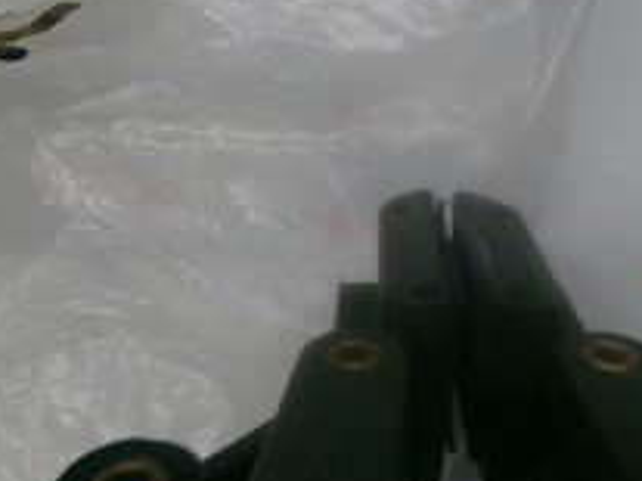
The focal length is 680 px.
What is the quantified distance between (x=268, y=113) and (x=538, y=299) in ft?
0.233

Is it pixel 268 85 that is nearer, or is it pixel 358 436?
pixel 358 436

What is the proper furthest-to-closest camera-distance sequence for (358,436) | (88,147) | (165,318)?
(88,147) > (165,318) > (358,436)

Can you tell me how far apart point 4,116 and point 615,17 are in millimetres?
132

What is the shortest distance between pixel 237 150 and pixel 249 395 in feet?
0.157

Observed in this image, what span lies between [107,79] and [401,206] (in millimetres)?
70

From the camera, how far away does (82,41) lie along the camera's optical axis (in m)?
0.146

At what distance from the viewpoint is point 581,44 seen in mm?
143

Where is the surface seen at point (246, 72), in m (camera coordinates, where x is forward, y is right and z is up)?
(0.137, -0.015, 0.034)

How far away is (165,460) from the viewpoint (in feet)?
0.212

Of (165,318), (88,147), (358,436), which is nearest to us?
(358,436)

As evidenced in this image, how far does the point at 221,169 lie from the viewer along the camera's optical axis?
0.402ft

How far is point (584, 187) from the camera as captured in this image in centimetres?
12.8

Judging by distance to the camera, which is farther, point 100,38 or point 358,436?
point 100,38

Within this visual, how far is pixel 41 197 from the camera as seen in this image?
121 mm

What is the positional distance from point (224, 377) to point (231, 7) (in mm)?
88

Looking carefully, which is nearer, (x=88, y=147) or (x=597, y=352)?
(x=597, y=352)

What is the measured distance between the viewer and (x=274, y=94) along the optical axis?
133 mm

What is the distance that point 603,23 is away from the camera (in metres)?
0.148

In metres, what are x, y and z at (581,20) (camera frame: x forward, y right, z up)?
(0.143, 0.058, 0.049)

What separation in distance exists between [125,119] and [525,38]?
0.081m

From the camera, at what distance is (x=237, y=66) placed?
0.138m

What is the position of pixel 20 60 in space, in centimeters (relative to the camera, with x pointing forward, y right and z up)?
(14.0, -6.0, 3.6)
